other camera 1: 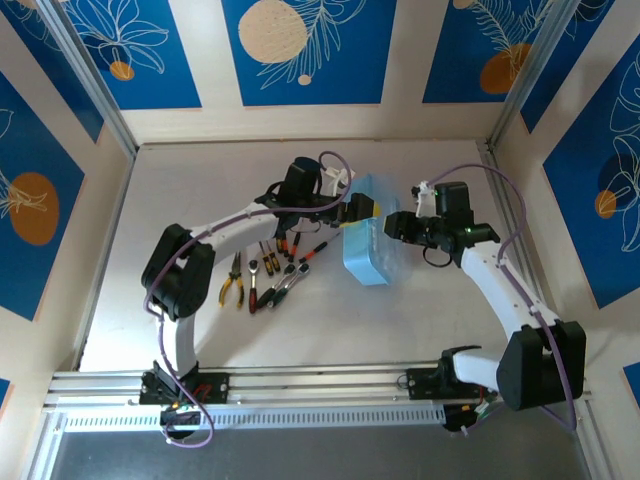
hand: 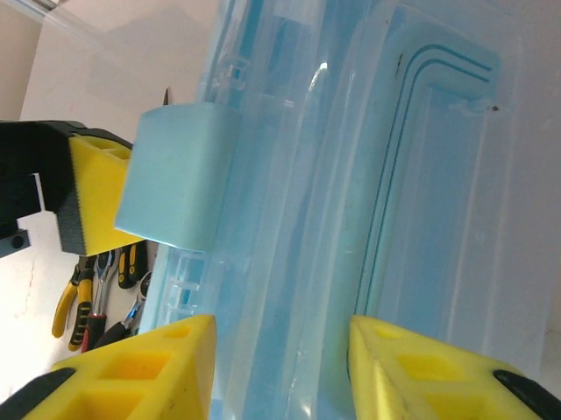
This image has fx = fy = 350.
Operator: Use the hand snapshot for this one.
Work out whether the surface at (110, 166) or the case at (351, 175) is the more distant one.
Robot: the surface at (110, 166)
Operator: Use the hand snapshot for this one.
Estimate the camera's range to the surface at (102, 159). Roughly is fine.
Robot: about 6 in
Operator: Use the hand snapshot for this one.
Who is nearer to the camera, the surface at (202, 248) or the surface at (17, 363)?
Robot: the surface at (202, 248)
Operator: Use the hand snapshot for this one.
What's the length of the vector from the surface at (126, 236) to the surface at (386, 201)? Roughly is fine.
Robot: about 5 in
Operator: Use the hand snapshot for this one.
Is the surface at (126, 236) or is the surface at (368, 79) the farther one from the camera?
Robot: the surface at (126, 236)
